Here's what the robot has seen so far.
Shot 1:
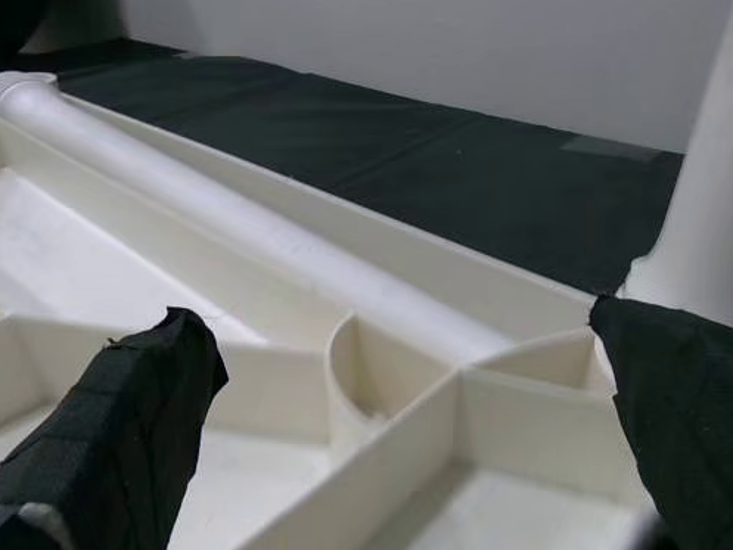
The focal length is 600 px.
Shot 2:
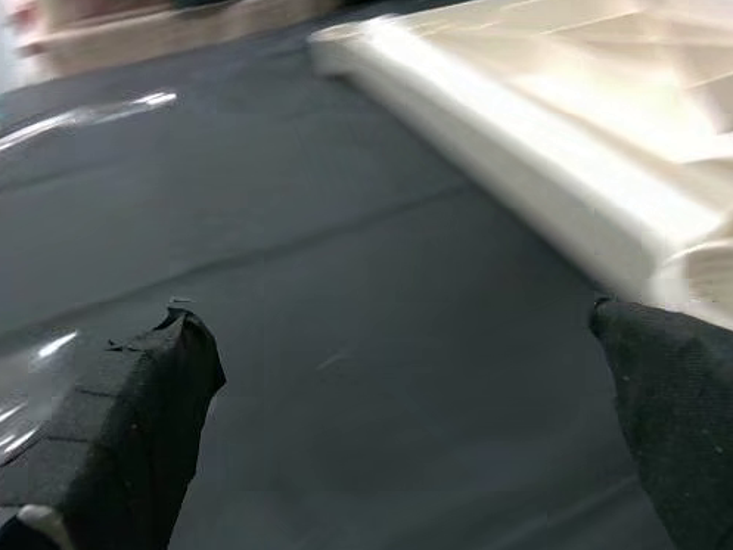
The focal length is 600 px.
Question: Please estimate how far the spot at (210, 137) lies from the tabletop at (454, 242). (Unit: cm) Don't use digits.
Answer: Twenty-six centimetres

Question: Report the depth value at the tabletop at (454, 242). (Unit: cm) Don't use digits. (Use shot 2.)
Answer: Thirty-one centimetres

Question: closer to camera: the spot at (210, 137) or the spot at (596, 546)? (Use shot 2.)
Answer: The spot at (596, 546)

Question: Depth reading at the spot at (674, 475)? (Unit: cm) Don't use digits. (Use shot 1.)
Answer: Eight centimetres

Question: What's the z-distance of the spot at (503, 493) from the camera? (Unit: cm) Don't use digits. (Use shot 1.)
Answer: Sixteen centimetres

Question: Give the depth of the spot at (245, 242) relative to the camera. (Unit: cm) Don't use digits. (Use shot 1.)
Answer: Twenty-three centimetres

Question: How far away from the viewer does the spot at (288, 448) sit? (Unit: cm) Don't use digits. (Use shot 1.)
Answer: Eighteen centimetres

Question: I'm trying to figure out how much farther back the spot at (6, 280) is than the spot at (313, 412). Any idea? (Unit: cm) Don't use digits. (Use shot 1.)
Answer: Seven centimetres

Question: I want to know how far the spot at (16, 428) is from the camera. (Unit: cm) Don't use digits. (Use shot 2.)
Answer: Twenty-four centimetres

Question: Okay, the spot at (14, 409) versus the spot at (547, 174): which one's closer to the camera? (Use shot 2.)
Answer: The spot at (14, 409)

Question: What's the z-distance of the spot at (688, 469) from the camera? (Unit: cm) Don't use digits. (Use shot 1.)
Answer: Seven centimetres

